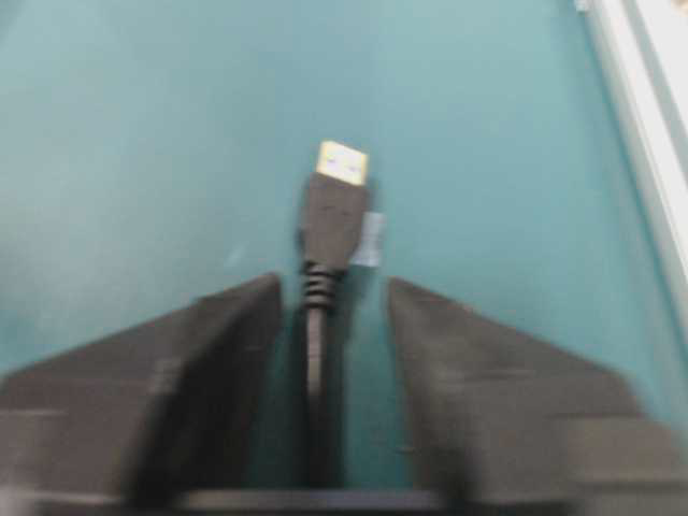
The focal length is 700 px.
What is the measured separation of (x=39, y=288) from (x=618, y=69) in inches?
6.39

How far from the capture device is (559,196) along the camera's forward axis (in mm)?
170

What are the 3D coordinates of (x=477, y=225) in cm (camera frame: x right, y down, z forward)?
(3.2, -1.0, 16.4)

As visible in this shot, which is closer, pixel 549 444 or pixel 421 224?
pixel 549 444

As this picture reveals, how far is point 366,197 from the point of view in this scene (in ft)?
0.55

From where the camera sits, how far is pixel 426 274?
6.58 inches

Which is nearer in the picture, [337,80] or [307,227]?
[307,227]

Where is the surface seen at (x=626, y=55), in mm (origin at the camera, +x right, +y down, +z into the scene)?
(80, -60, 196)

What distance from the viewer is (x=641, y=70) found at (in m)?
0.19

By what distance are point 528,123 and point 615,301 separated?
0.06m

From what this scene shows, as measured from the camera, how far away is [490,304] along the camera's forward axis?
0.532 feet

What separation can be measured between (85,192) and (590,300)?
11.7cm

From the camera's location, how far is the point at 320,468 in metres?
0.15

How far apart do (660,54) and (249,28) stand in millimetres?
109

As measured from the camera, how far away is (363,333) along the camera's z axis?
0.17m

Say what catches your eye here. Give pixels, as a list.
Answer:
- wire [324, 324]

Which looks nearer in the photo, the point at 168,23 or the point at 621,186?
the point at 621,186

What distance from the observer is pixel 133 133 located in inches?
6.75
